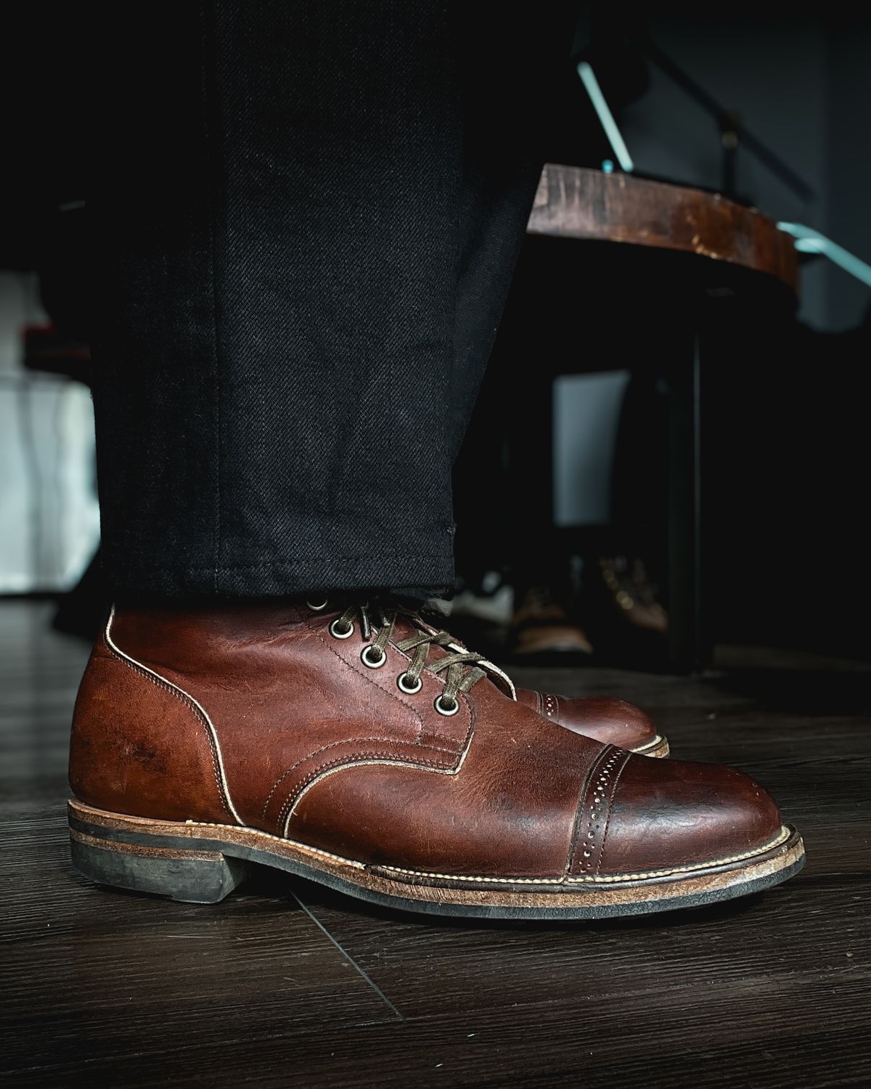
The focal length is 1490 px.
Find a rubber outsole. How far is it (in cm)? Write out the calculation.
Pixel: (395, 888)
Edge pixels: (74, 855), (787, 877)
Span in pixels = √((787 − 74)² + (877 − 855)²) = 713 px
Actual span ≈ 28.7 cm
Distance from the camera = focal length × actual span ÷ span in pixels = 1490 × 28.7 ÷ 713 = 60.0 cm
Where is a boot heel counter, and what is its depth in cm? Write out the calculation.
Pixel: (141, 746)
Edge pixels: (83, 676), (233, 822)
Span in pixels = √((233 − 83)² + (822 − 676)²) = 209 px
Actual span ≈ 8.9 cm
Distance from the camera = focal length × actual span ÷ span in pixels = 1490 × 8.9 ÷ 209 = 63.4 cm
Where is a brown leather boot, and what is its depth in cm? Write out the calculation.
Pixel: (385, 779)
Edge pixels: (75, 719), (799, 855)
Span in pixels = √((799 − 75)² + (855 − 719)²) = 737 px
Actual span ≈ 30.4 cm
Distance from the camera = focal length × actual span ÷ span in pixels = 1490 × 30.4 ÷ 737 = 61.5 cm
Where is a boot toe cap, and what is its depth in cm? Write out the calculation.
Pixel: (685, 817)
Edge pixels: (609, 823), (779, 810)
Span in pixels = √((779 − 609)² + (823 − 810)²) = 170 px
Actual span ≈ 6.7 cm
Distance from the camera = focal length × actual span ÷ span in pixels = 1490 × 6.7 ÷ 170 = 58.7 cm
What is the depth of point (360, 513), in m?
0.601
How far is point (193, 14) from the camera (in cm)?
57.2
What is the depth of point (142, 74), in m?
0.588
